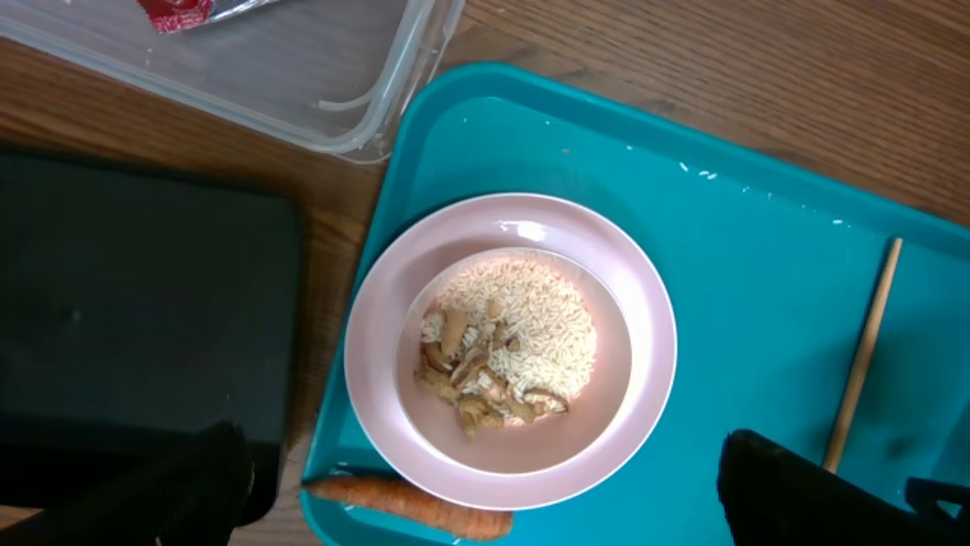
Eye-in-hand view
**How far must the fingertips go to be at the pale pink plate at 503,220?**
18.3 centimetres.

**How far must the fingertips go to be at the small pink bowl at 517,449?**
18.9 centimetres.

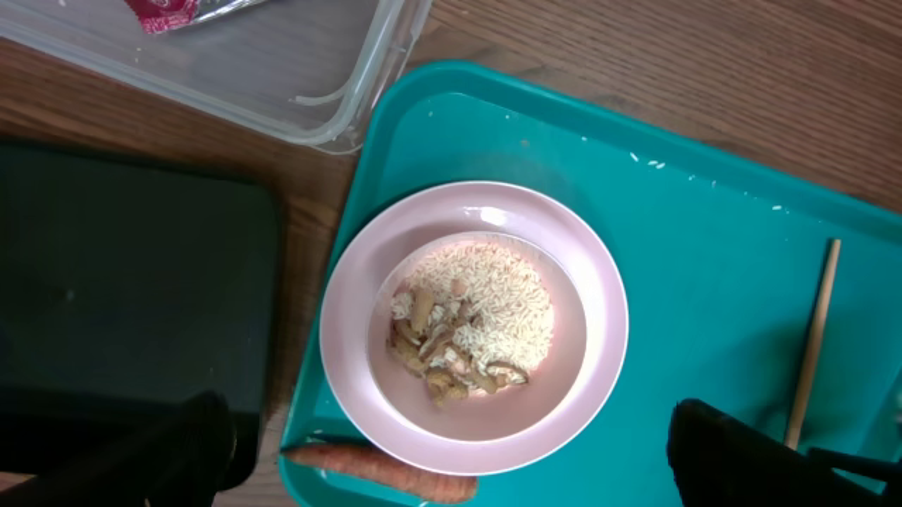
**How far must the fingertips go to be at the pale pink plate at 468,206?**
18.3 centimetres.

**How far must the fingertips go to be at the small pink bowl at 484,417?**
19.0 centimetres.

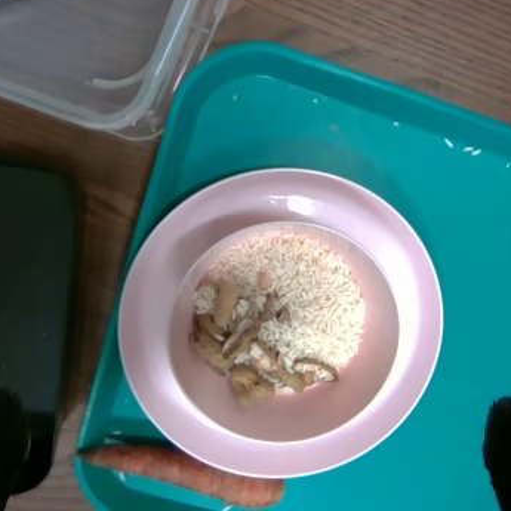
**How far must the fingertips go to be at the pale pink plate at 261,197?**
18.2 centimetres.

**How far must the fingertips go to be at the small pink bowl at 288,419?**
19.1 centimetres.

